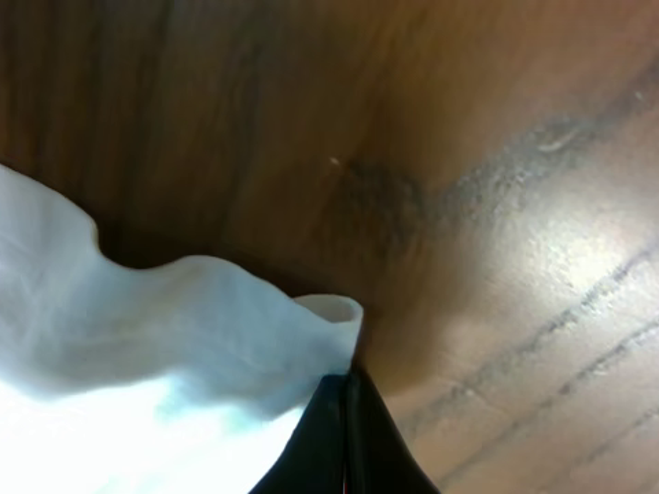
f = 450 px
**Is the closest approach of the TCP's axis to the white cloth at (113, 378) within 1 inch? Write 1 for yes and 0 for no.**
0

